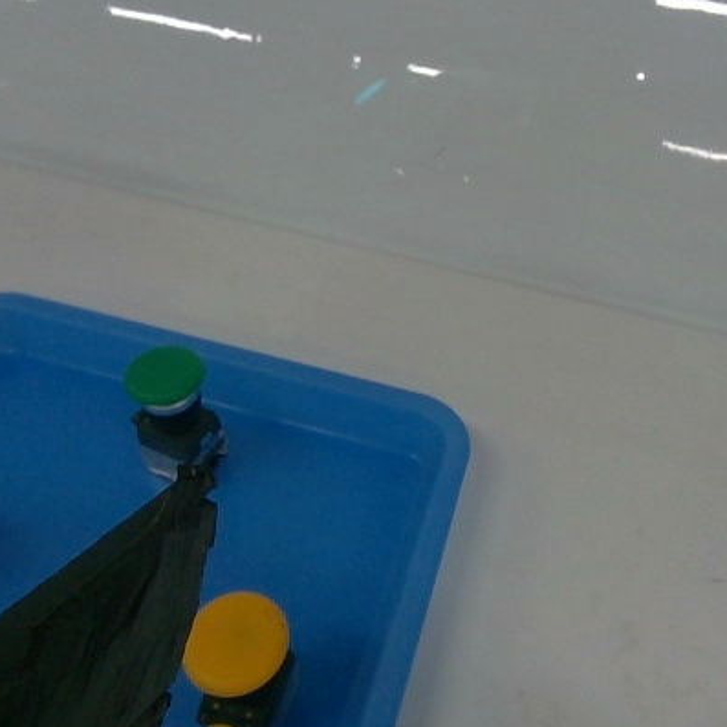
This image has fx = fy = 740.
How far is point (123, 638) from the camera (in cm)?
7.9
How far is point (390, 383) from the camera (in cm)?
46.3
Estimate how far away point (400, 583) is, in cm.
34.0
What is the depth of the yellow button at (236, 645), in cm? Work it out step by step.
Physical size: about 3.6 cm
Opposite edges: (236, 592), (236, 694)
Size in the image = 694 - 592 = 102 px
Distance = focal length * physical size / size in the image = 740 * 3.6 / 102 = 26.1 cm
